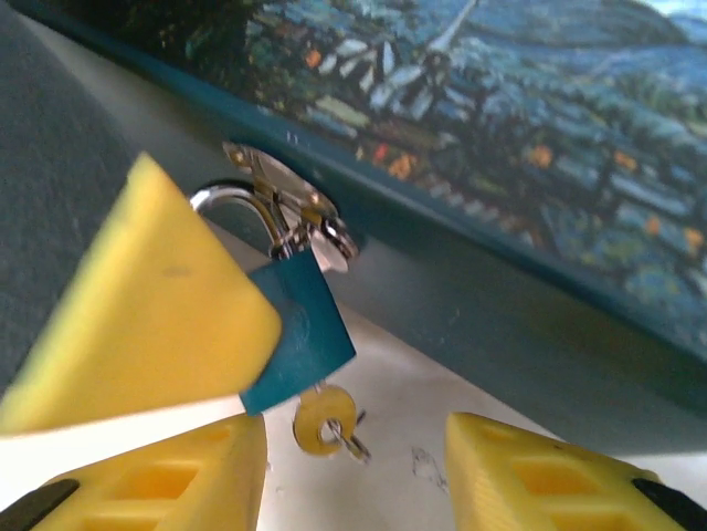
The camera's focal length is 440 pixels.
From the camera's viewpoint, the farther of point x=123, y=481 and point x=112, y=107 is point x=112, y=107.
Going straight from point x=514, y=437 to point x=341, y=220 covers 50 mm.
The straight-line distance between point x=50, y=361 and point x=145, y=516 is 27 mm.
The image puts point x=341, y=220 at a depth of 80 mm.
